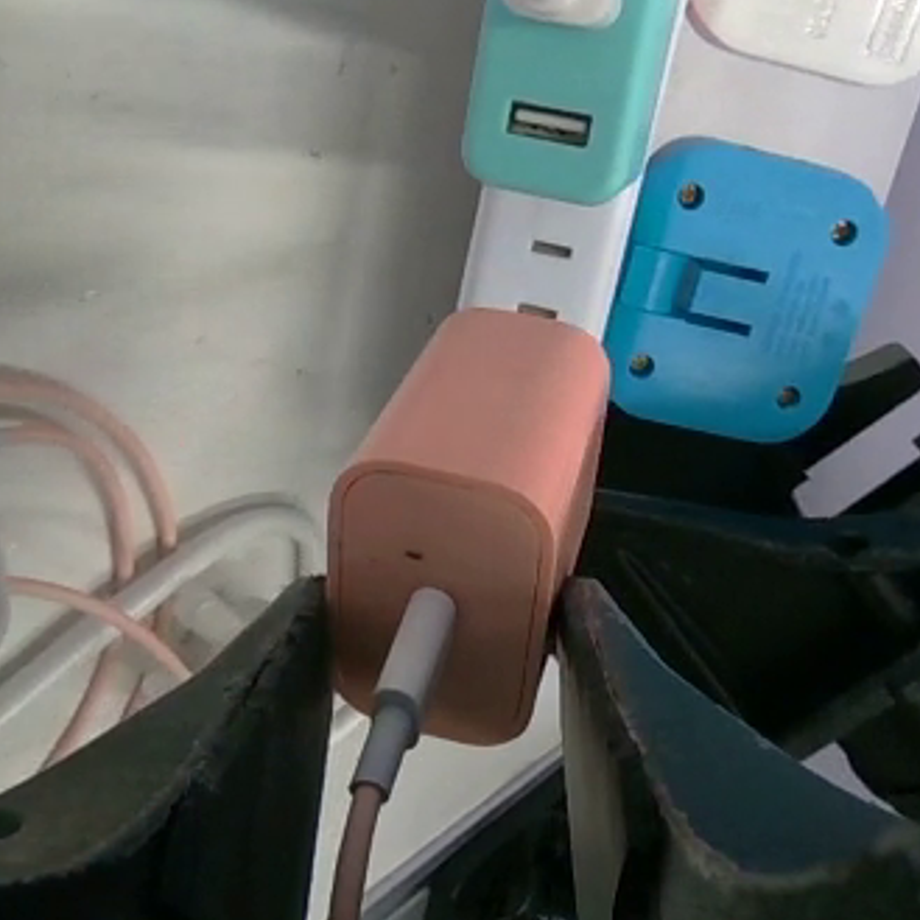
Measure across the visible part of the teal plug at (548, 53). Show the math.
Real size ≈ 2.8 cm
Edge pixels: (483, 39), (661, 77)
Size in pixels = √((661 - 483)² + (77 - 39)²) = 182 px
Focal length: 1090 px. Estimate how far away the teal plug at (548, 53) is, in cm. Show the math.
Distance from the camera = focal length × real size / size in pixels = 1090 × 2.8 / 182 = 16.8 cm
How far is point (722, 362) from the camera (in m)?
0.250
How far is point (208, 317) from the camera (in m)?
0.216
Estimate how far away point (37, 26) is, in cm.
16.4
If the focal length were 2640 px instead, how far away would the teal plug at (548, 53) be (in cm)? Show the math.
Distance from the camera = focal length × real size / size in pixels = 2640 × 2.8 / 182 = 40.6 cm
